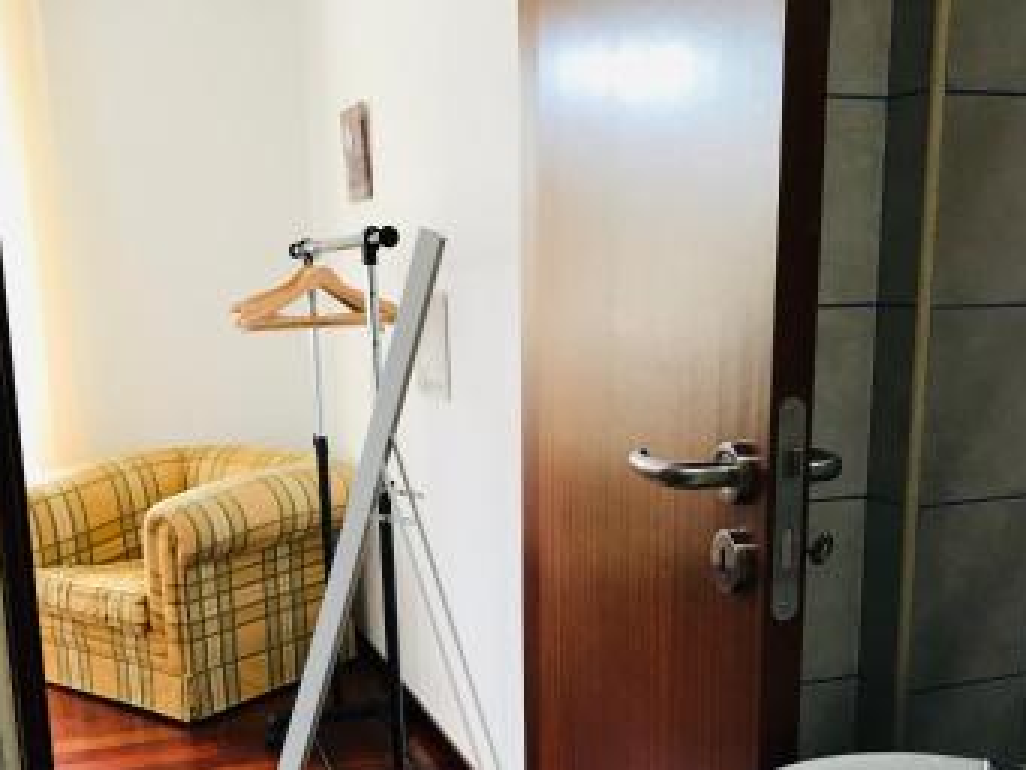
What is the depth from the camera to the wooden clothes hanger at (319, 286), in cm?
294.5
